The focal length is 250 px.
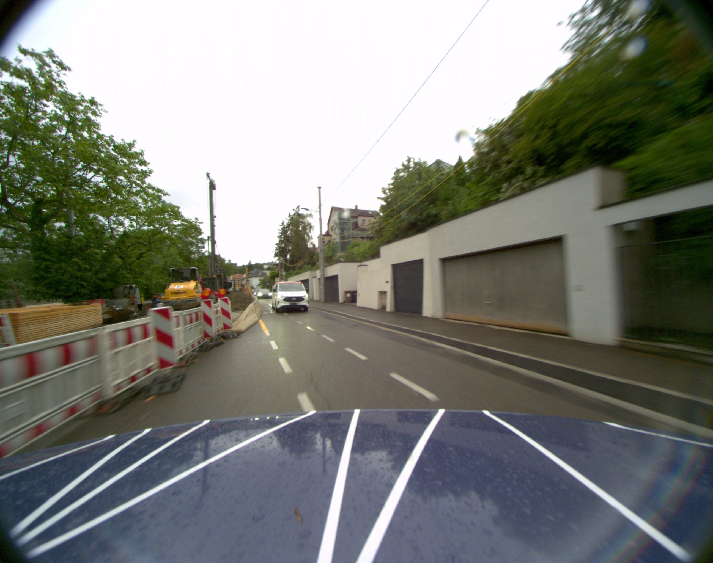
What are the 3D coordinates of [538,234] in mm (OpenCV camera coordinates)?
(4235, -1179, 5877)

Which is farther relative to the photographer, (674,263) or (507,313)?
(507,313)

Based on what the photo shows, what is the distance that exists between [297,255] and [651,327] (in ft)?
158

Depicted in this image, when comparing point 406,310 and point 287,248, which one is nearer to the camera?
point 406,310

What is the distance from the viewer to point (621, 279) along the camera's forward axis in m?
4.70

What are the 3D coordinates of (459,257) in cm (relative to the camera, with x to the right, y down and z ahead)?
(334, -90, 826)

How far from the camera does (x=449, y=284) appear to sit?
29.6 ft

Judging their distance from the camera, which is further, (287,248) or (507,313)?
(287,248)

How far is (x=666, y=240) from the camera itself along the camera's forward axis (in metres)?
5.06

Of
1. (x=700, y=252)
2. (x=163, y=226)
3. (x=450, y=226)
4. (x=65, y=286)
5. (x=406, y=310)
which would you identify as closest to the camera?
(x=700, y=252)

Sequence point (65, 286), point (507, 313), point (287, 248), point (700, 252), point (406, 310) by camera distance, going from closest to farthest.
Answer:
point (700, 252), point (507, 313), point (406, 310), point (65, 286), point (287, 248)

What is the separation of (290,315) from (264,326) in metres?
3.31

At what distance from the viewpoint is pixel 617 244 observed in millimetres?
4737

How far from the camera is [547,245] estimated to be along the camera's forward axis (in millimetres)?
5871

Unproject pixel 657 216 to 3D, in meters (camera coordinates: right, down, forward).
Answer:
(4.87, -1.10, 4.07)

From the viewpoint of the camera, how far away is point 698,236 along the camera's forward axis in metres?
4.77

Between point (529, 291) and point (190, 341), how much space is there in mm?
8459

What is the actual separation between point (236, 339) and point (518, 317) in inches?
323

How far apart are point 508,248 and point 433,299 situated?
357cm

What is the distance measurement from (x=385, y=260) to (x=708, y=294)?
10027 millimetres

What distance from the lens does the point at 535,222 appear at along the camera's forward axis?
591cm

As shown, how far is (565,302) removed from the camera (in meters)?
5.54

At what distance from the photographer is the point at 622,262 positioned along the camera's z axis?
503 centimetres
